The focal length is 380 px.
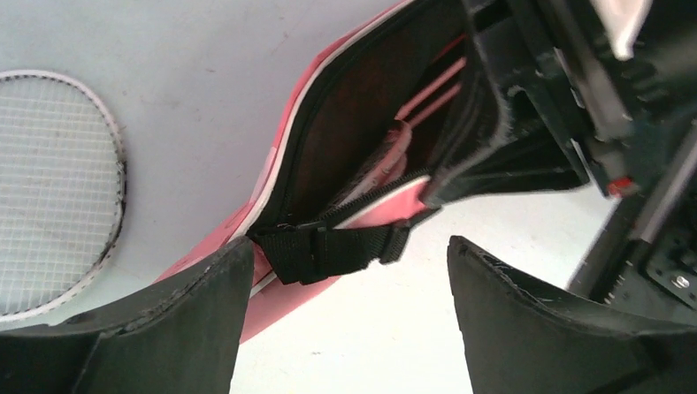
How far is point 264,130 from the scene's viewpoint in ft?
1.290

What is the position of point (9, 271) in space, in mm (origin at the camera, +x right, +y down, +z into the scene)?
(-316, 70, 356)

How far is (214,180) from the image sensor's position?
382 mm

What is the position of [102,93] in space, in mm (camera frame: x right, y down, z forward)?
(-252, -106, 391)

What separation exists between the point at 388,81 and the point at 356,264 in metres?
0.111

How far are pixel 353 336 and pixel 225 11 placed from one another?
36.5 cm

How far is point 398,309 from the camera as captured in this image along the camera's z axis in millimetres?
371

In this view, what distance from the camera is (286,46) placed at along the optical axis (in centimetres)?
40.9

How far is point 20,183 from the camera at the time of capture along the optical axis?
37.0 centimetres

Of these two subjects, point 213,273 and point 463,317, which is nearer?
point 213,273

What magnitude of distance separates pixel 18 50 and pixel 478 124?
47.6 centimetres

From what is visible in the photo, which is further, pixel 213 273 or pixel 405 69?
pixel 405 69

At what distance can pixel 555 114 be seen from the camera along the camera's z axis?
118mm

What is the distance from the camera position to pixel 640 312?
15.03 inches

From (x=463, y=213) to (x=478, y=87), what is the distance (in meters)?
0.262

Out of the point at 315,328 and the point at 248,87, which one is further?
the point at 248,87

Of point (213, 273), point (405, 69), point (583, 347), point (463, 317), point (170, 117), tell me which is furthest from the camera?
point (170, 117)

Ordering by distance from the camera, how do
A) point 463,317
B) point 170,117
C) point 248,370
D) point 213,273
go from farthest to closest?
point 170,117, point 248,370, point 463,317, point 213,273

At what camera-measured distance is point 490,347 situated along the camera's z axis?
10.4 cm

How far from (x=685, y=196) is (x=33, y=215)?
66.9 centimetres

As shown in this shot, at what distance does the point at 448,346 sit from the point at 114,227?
342 mm

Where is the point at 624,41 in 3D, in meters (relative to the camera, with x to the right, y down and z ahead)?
(0.068, -0.039, 0.092)

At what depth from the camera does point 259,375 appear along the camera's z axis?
0.355m
